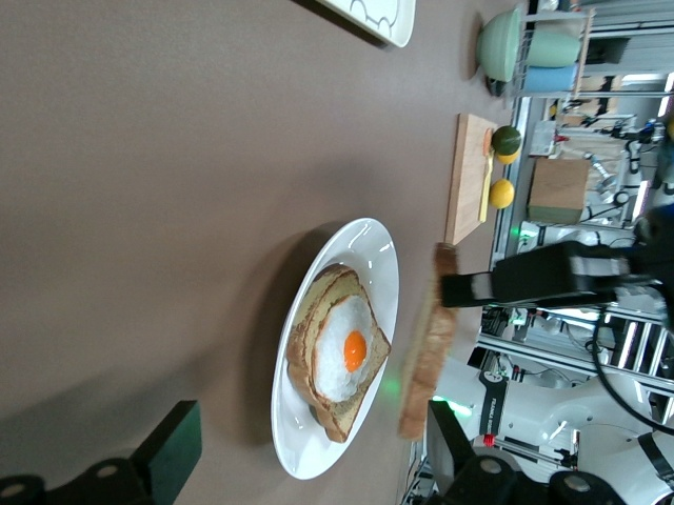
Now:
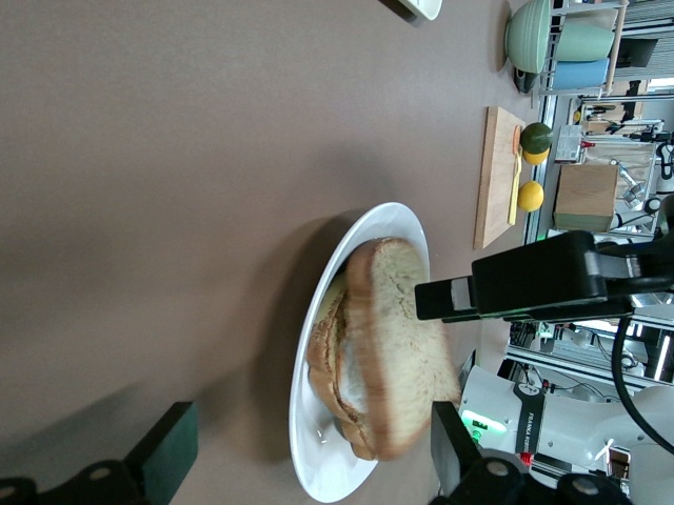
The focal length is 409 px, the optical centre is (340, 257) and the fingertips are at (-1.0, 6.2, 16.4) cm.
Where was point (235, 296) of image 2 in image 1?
[223, 302]
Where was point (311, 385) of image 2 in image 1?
[290, 379]
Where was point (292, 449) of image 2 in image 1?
[273, 435]
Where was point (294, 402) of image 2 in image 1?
[275, 393]
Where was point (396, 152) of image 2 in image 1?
[370, 166]
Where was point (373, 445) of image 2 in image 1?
[344, 429]
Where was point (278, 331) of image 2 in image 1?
[261, 333]
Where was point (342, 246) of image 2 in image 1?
[320, 257]
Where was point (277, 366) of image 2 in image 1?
[261, 363]
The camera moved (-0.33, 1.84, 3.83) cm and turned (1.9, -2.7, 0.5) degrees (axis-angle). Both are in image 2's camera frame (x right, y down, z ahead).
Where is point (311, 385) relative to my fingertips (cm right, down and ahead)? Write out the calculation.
Match in image 1: (290, 379)
Lens distortion: small
Without the rotation = (290, 379) rotated by (-1.9, 2.7, -0.5) degrees = (310, 394)
Disparity in y = 394 - 385 = 9 px, too small to triangulate
Estimated depth ~ 28.1 cm
Right of the camera = (x - centre x) * depth / focal length = (311 - 340) * 28.1 / 409 = -2.0 cm
Down from the camera = (y - centre y) * depth / focal length = (385 - 257) * 28.1 / 409 = 8.8 cm
From the fingertips = (right, down, depth) - fingertips = (-2.0, 8.8, 28.1) - (-1.0, 6.2, 16.4) = (-1.0, 2.6, 11.7) cm
Would closing now pinch that exact spot? no
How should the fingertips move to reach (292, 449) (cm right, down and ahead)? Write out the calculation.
Match in image 1: (273, 435)
Lens distortion: small
Without the rotation = (273, 435) rotated by (-1.9, 2.7, -0.5) degrees = (293, 451)
Disparity in y = 451 - 449 = 2 px, too small to triangulate
Estimated depth ~ 22.1 cm
Right of the camera = (x - centre x) * depth / focal length = (292 - 340) * 22.1 / 409 = -2.6 cm
Down from the camera = (y - centre y) * depth / focal length = (449 - 257) * 22.1 / 409 = 10.4 cm
From the fingertips = (right, down, depth) - fingertips = (-2.6, 10.4, 22.1) - (-1.0, 6.2, 16.4) = (-1.6, 4.2, 5.7) cm
Would closing now pinch that exact spot? no
